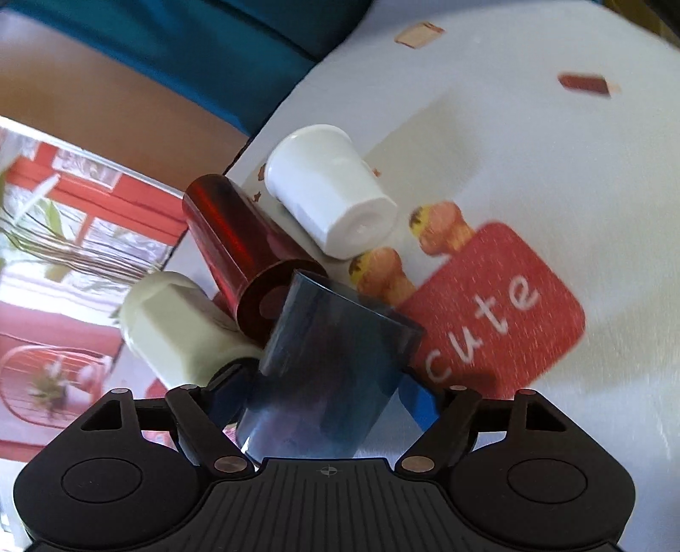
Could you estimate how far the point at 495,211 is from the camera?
14.8 cm.
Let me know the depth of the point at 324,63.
29.5 cm.
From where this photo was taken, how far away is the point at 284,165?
17.6 cm.
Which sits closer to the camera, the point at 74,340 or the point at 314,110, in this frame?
The point at 314,110.
